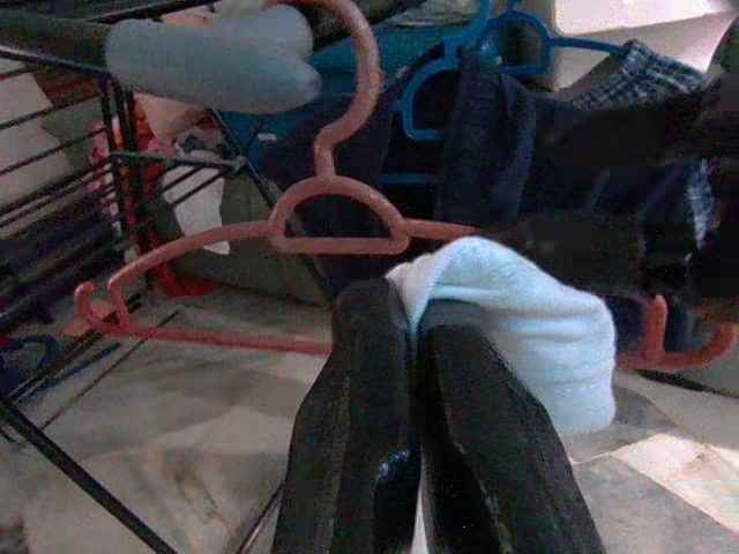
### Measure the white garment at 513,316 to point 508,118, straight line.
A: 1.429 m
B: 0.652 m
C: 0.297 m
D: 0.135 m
C

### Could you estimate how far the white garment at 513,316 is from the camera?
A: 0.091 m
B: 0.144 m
A

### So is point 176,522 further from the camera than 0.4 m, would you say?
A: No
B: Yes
B

